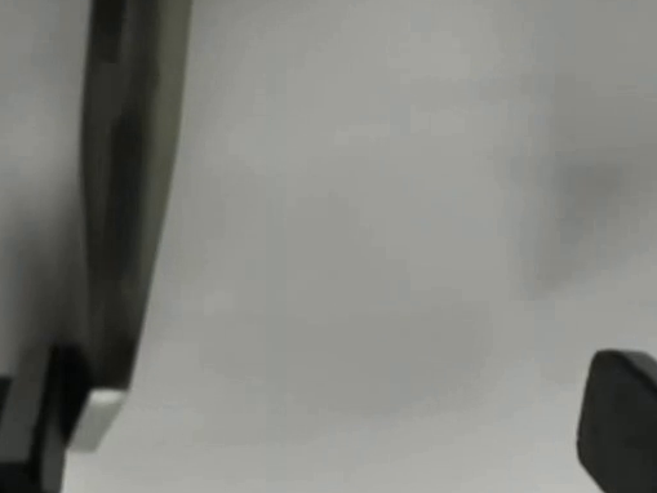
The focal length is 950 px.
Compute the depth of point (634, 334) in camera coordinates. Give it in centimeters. about 20.3 cm
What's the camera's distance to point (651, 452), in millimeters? about 153 mm
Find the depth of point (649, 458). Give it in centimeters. about 15.3 cm
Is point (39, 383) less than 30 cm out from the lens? yes
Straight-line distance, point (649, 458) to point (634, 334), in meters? about 0.054 m
